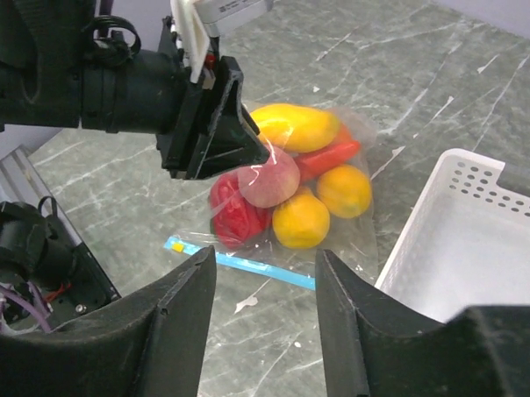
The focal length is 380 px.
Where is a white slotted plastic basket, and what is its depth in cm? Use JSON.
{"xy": [515, 238], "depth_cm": 45.4}
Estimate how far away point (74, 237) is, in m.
0.592
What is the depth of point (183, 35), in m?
0.229
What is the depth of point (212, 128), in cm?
26.4
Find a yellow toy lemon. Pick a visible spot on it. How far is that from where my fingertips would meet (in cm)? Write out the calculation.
Where the fingertips would meet: at (265, 256), depth ≈ 14.9 cm
Yellow toy lemon: at (300, 219), depth ≈ 44.8 cm
Forward = object depth - fingertip depth = 44.8 - 14.9 = 29.9 cm
Right of the fingertips ≈ 2.9 cm
Down from the fingertips ≈ -0.6 cm
Distance = sqrt(forward^2 + right^2 + down^2) = sqrt(29.9^2 + 2.9^2 + (-0.6)^2) = 30.0 cm
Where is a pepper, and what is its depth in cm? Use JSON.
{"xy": [241, 219], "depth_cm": 46.3}
